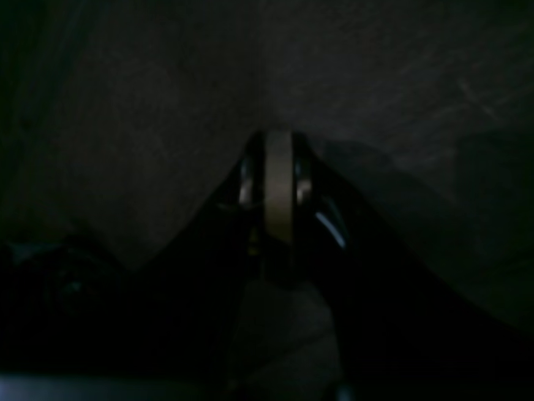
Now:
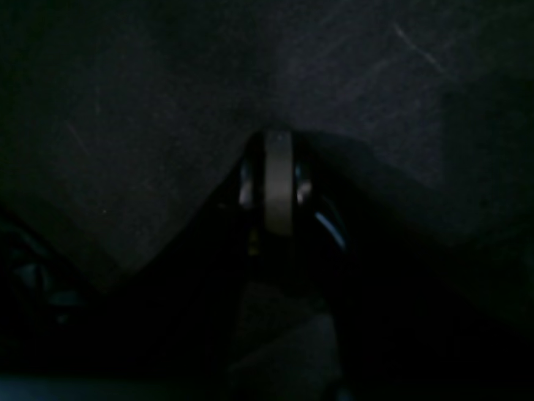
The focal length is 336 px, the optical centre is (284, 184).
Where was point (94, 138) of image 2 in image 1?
[179, 146]
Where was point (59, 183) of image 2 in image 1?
[137, 182]
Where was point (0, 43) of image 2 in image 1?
[107, 59]
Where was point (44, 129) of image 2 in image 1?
[133, 134]
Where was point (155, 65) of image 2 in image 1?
[249, 90]
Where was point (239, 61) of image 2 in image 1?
[326, 94]
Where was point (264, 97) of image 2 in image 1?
[344, 125]
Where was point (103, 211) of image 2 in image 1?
[176, 210]
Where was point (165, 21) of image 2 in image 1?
[265, 56]
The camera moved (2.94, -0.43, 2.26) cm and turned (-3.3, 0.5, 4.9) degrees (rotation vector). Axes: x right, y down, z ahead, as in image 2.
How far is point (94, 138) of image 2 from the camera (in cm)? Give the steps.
Same point in image 1: (179, 146)
Lens distortion: small
Without the rotation = (179, 146) rotated by (3.3, -0.5, -4.9) degrees = (171, 136)
Parallax in x = 171 - 94 = 77 px
Pixels from centre = 171 - 284 = -113 px
Depth = (focal length × move right - pixels from centre × move ahead) / parallax = (336 × 2.94 - (-113) × 2.26) / 77 = (987.84 - (-255.38)) / 77 = 1243.22 / 77 = 16.1 cm
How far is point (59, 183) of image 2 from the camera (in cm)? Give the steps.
Same point in image 1: (137, 182)
Lens distortion: small
Without the rotation = (137, 182) rotated by (3.3, -0.5, -4.9) degrees = (133, 175)
Parallax in x = 133 - 59 = 74 px
Pixels from centre = 133 - 284 = -151 px
Depth = (focal length × move right - pixels from centre × move ahead) / parallax = (336 × 2.94 - (-151) × 2.26) / 74 = (987.84 - (-341.26)) / 74 = 1329.1 / 74 = 18.0 cm
